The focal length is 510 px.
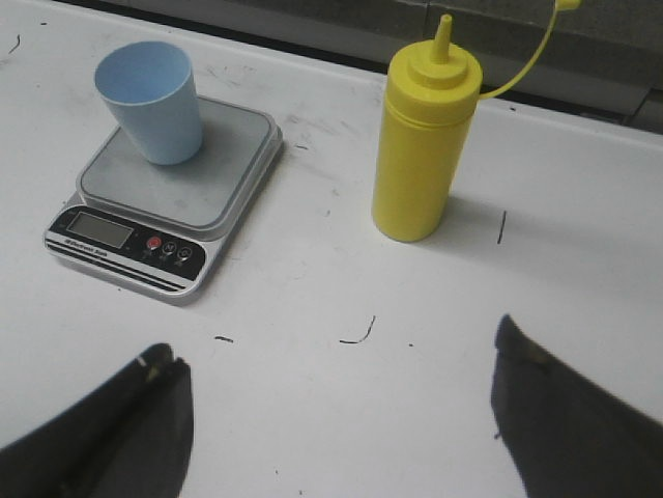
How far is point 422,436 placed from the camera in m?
0.365

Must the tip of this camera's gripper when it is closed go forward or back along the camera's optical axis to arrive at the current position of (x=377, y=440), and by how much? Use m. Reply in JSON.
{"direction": "forward", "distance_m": 0.248}

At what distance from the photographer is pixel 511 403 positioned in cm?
10.4

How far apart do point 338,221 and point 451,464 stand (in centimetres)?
21.8

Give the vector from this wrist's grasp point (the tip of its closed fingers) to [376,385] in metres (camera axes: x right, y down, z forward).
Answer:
(0.033, 0.080, 0.269)

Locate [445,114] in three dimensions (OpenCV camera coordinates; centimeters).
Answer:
(7.4, -7.7, 32.2)

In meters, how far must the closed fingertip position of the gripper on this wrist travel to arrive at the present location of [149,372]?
0.042

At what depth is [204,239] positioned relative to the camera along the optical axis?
428mm

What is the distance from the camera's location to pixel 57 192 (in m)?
0.488

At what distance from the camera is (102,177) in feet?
1.475

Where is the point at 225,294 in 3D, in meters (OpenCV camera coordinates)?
(-0.086, 0.048, 0.427)

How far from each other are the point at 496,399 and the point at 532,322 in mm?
328

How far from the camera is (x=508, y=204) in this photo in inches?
18.77

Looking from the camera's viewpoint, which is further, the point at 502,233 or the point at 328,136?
the point at 328,136

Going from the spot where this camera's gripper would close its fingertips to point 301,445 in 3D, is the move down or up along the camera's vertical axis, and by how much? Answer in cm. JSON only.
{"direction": "down", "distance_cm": 11.5}

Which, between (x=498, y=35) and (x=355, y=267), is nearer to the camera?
(x=355, y=267)

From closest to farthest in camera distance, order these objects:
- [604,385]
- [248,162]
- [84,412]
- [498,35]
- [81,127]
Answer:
[84,412]
[604,385]
[248,162]
[498,35]
[81,127]

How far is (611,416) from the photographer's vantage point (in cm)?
7.8

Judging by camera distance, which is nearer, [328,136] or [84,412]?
[84,412]

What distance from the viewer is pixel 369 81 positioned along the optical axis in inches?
22.41

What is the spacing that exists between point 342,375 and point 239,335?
87mm

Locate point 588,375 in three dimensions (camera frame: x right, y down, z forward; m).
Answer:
(0.197, 0.104, 0.389)

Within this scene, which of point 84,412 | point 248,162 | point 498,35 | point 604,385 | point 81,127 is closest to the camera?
point 84,412

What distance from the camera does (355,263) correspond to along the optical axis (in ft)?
1.455

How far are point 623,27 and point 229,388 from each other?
0.465m

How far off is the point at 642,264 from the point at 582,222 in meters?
0.059

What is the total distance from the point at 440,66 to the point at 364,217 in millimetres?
177
